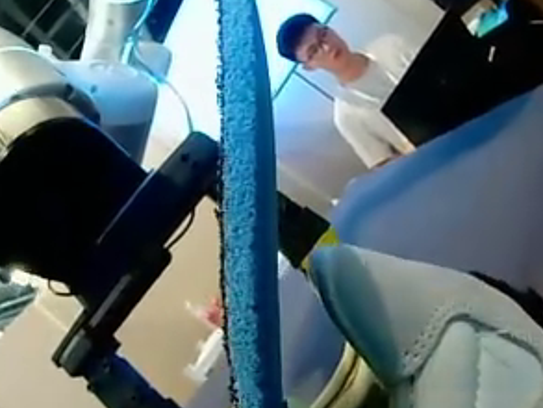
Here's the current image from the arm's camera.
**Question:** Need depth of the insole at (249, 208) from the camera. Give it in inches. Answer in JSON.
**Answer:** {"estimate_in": 2.7}

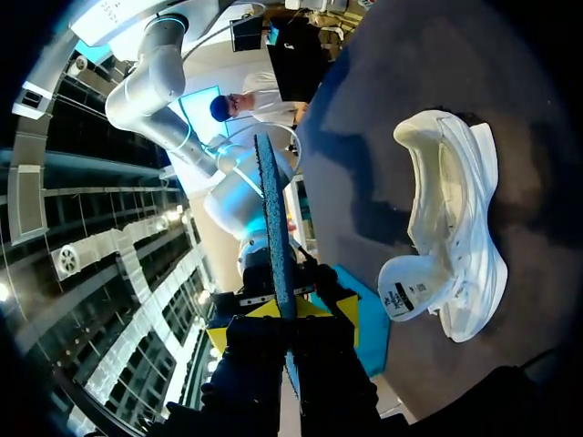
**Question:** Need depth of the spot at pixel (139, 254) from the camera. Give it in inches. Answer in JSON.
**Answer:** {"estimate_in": 151.9}

